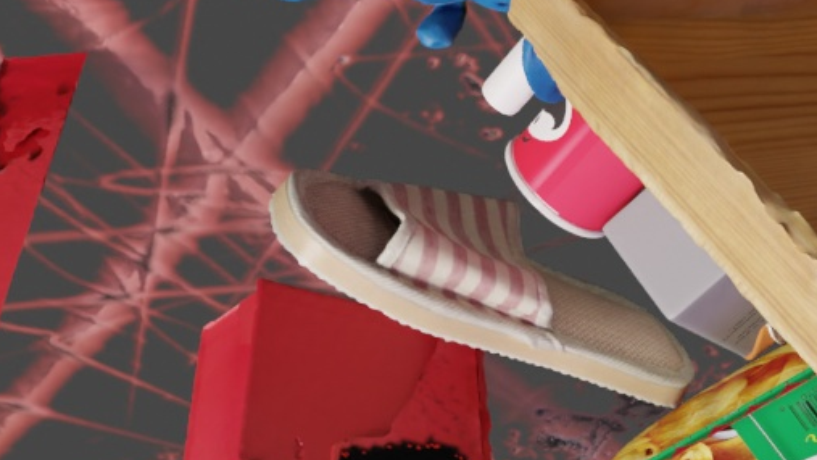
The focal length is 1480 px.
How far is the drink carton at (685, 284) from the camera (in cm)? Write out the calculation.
Edge pixels: (618, 212), (751, 355)
True size parallel to the image plane ≈ 10.2 cm
Size in the image = √((751 − 618)² + (355 − 212)²) = 195 px
Depth = focal length × true size / size in the image = 1480 × 10.2 / 195 = 77.4 cm
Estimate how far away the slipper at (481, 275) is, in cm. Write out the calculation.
Edge pixels: (269, 211), (677, 340)
True size parallel to the image plane ≈ 22.4 cm
Size in the image = √((677 − 269)² + (340 − 211)²) = 428 px
Depth = focal length × true size / size in the image = 1480 × 22.4 / 428 = 77.5 cm
